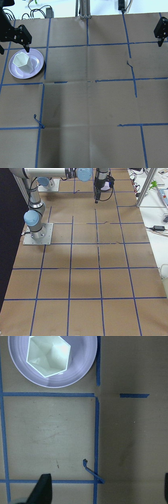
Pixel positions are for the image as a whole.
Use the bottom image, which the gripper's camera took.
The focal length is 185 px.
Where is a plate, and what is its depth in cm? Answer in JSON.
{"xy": [82, 360], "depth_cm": 43.7}
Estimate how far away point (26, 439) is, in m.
0.483
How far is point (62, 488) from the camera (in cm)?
51.2
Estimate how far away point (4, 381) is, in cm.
45.3
